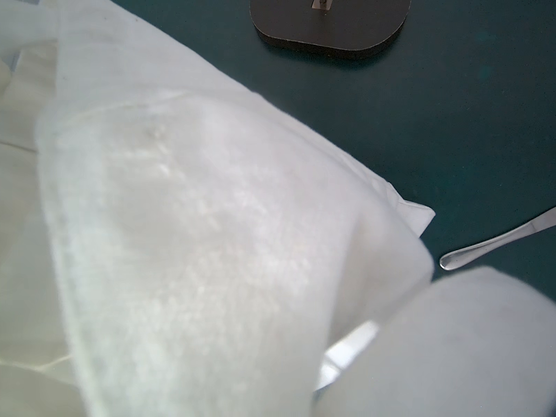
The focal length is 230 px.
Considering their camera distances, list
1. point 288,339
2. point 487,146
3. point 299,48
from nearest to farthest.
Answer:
point 288,339, point 487,146, point 299,48

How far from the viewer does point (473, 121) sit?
296 mm

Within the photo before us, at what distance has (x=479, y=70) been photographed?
0.30 meters

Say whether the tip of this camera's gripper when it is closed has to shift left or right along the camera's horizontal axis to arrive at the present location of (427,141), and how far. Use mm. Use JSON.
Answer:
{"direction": "right", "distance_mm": 185}

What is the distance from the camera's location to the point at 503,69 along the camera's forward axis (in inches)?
11.67

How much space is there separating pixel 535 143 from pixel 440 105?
0.10 metres

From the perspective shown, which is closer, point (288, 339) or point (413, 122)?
point (288, 339)

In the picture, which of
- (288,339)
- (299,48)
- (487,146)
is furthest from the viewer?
(299,48)

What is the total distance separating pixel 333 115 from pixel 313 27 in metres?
0.12

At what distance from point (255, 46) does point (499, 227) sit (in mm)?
391

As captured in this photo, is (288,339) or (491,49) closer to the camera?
(288,339)

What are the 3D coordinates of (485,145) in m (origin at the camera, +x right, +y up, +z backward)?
(0.239, 0.069, -0.292)

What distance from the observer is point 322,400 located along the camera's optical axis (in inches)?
3.66

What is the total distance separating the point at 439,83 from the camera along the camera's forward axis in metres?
0.31

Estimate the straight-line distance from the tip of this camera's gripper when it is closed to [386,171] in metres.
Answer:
0.27

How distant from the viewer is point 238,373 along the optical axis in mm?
83

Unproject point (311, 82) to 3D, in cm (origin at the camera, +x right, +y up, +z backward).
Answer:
(4.7, 16.8, -33.9)

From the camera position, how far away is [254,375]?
67mm

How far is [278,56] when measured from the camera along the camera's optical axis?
0.35m

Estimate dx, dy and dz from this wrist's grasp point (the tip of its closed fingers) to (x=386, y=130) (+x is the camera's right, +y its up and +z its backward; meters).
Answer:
(0.141, 0.144, -0.218)

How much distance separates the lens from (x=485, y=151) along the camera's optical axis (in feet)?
0.95

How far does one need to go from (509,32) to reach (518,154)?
14.0cm

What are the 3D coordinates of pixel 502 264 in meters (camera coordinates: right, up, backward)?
(0.244, -0.057, -0.277)

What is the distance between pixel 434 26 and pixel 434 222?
0.23 m

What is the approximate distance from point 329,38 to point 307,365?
1.193ft
